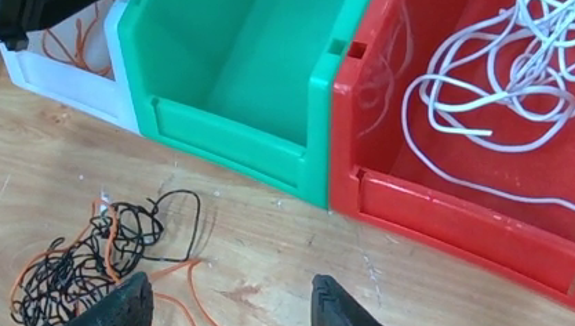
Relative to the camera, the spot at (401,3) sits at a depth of 24.2 centimetres.
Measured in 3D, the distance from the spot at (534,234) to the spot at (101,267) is 24.1 centimetres.
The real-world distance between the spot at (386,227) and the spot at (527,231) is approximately 5.7 centimetres.
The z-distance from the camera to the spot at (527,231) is 22.3 centimetres.
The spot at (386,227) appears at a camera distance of 25.7 centimetres.
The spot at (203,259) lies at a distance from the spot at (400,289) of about 11.1 centimetres.
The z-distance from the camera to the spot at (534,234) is 22.2 centimetres.
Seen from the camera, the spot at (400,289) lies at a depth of 28.0 centimetres.
